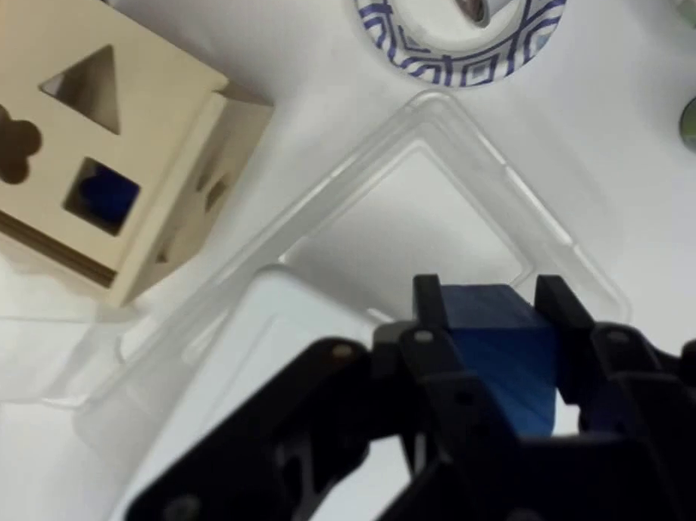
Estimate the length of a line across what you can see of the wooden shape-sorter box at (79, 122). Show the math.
Real size ~ 14.8 cm
Edge pixels: (10, 253), (133, 23)
Apparent size = sqrt((133 - 10)**2 + (253 - 23)**2) = 261 px
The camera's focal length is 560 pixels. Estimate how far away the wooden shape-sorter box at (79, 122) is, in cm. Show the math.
Distance = focal length * real size / apparent size = 560 * 14.8 / 261 = 31.8 cm
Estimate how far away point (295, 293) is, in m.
0.33
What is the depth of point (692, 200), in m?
0.46
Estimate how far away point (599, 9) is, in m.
0.42
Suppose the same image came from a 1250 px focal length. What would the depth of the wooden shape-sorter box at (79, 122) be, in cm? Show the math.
Distance = focal length * real size / apparent size = 1250 * 14.8 / 261 = 70.9 cm
